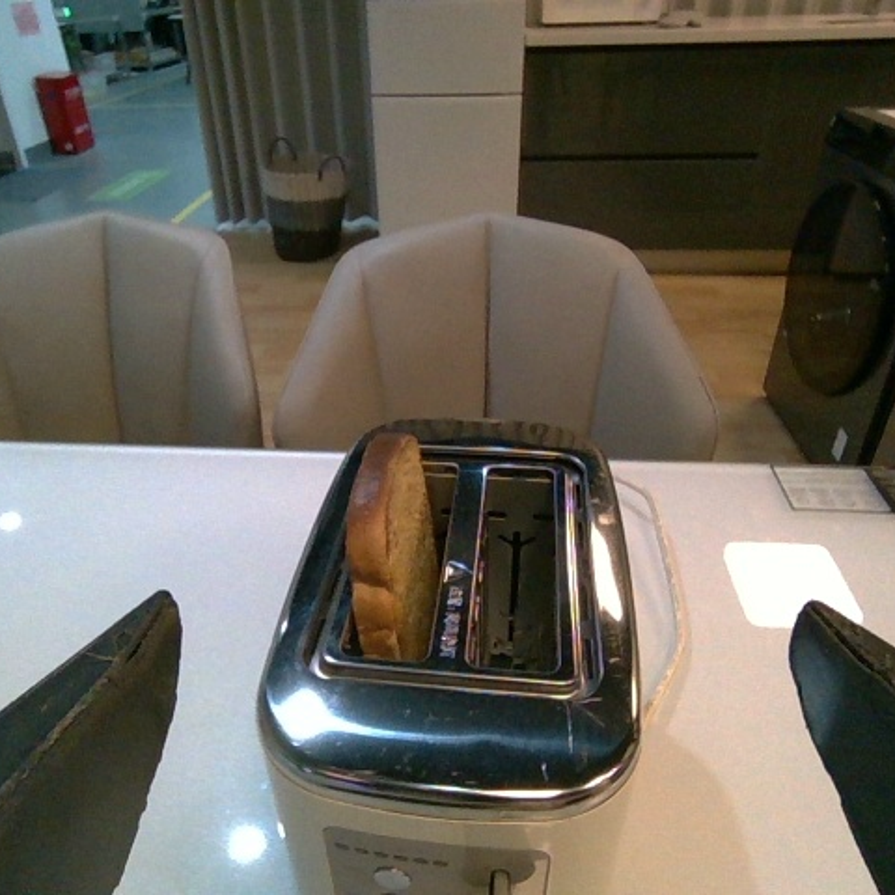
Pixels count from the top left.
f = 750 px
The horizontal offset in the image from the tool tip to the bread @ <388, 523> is 2.4 cm left.
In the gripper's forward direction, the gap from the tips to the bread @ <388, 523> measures 19.6 cm.
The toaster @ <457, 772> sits 19.2 cm from the gripper's fingertips.
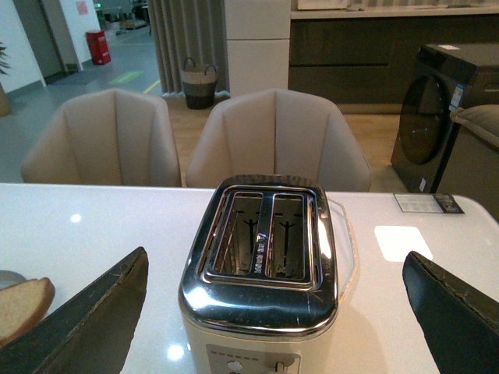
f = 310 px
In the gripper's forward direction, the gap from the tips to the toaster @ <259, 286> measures 13.2 cm.
